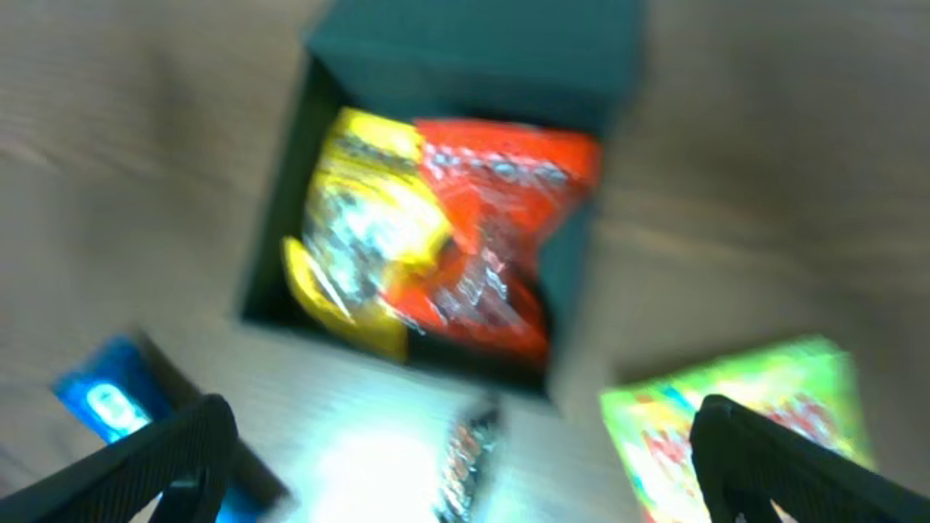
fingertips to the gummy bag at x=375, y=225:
232 mm
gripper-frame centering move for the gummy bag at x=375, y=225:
58 mm left, 39 mm down
